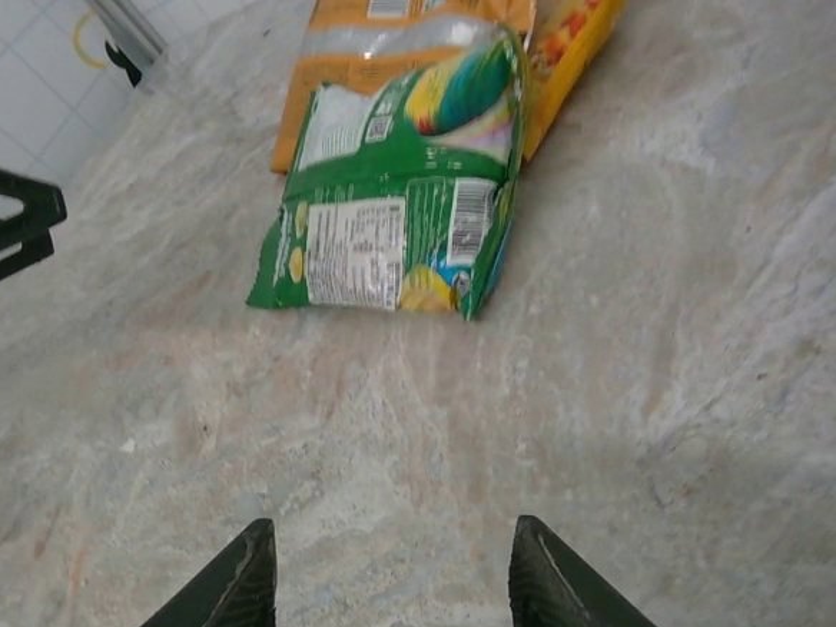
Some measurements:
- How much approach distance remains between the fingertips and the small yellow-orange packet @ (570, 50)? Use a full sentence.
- To be level with the small yellow-orange packet @ (570, 50), the gripper must still advance 8.7 inches.
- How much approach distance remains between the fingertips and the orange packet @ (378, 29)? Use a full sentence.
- To be level with the orange packet @ (378, 29), the gripper must still advance 11.6 inches.
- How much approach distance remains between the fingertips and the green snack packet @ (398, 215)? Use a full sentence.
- To be level with the green snack packet @ (398, 215), the gripper must still advance 6.9 inches.
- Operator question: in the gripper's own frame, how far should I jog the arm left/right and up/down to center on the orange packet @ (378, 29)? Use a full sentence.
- Aligning the claw with the orange packet @ (378, 29) in the gripper's own frame takes 0.3 inches left and 3.8 inches up.
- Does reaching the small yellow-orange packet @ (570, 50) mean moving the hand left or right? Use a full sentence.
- Relative to my fingers, the small yellow-orange packet @ (570, 50) is on my right.
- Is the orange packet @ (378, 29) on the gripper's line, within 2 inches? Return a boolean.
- false
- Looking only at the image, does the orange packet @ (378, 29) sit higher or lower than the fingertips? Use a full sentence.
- The orange packet @ (378, 29) is higher in the image.
